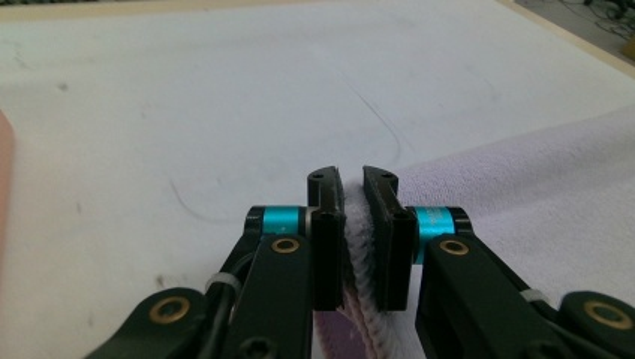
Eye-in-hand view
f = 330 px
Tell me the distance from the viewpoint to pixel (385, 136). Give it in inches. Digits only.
8.8
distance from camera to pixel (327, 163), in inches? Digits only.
7.8
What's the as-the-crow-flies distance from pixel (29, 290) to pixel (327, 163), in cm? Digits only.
14.9
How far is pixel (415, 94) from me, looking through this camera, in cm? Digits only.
26.3
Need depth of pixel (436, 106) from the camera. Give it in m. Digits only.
0.256
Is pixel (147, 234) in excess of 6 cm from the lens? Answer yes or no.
Yes.
